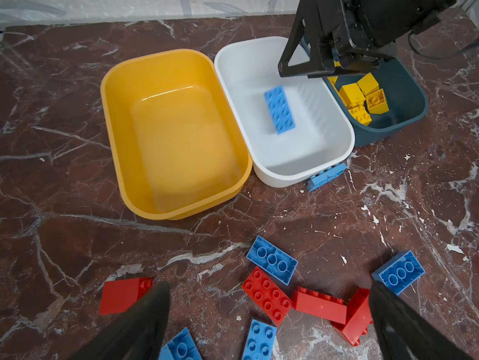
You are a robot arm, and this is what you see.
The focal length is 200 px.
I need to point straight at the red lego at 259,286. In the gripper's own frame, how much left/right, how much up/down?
Left by 1.1 cm, down by 14.4 cm

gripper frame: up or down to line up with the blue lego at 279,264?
Down

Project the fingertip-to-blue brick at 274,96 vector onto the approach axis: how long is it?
27.5 cm

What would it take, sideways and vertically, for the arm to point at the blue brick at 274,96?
Right by 1.4 cm, up by 5.4 cm

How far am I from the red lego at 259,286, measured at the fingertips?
18.3 cm

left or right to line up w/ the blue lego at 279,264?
Right

